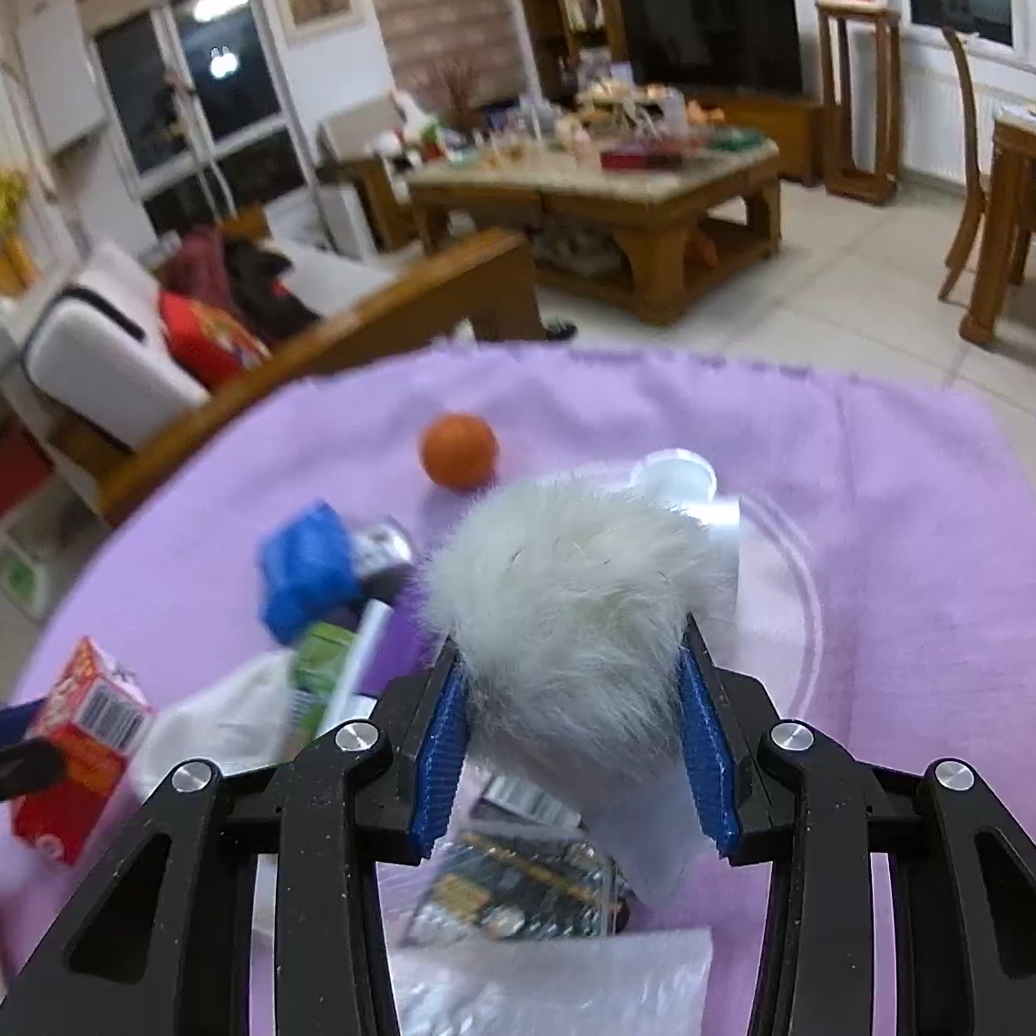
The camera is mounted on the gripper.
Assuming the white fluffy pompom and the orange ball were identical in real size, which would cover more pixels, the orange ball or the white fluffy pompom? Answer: the white fluffy pompom
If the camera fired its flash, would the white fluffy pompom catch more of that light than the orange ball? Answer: yes
